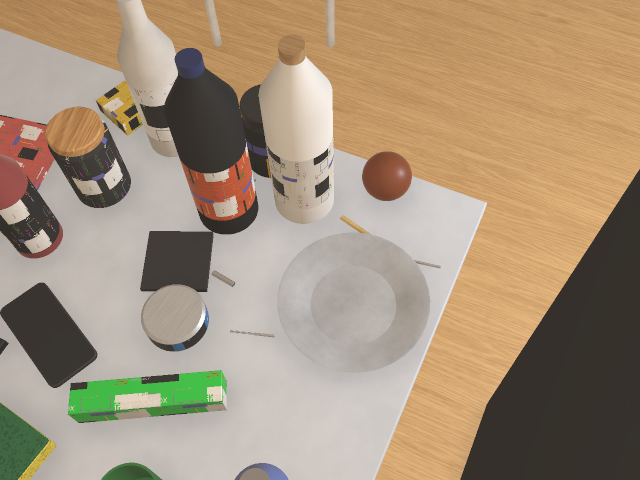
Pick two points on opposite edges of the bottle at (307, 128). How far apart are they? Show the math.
Real size ≈ 8.4 cm
Endpoints: (264, 130), (332, 128)
Size in pixels = sqrt((332 - 264)^2 + (130 - 128)^2) = 68 px
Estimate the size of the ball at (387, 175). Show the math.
Real size ≈ 6.9 cm
Endpoints: (387, 151), (387, 200)
Size in pixels = 200 - 151 = 49 px
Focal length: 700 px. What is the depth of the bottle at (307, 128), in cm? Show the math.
Depth = focal length * real size / size in pixels = 700 * 8.4 / 68 = 86.5 cm
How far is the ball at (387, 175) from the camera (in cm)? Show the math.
Depth = focal length * real size / size in pixels = 700 * 6.9 / 49 = 98.6 cm
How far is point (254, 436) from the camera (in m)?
0.867
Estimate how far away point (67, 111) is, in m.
0.943
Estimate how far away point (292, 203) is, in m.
0.969
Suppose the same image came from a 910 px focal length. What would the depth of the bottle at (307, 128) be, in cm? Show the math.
Depth = focal length * real size / size in pixels = 910 * 8.4 / 68 = 112.4 cm
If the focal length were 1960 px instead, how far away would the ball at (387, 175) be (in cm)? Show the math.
Depth = focal length * real size / size in pixels = 1960 * 6.9 / 49 = 276.0 cm
